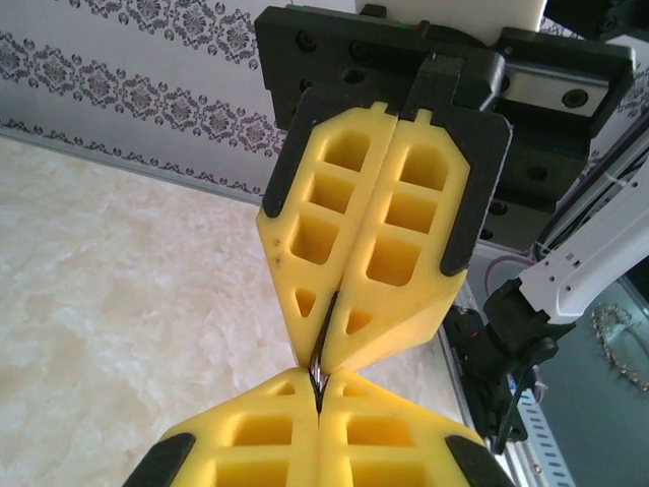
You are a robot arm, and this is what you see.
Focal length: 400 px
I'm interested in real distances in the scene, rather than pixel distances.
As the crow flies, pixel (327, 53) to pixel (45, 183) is 53.4 centimeters.
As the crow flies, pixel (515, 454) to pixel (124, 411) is 43.1 centimeters.
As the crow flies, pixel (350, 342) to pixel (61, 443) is 34.9 centimeters.
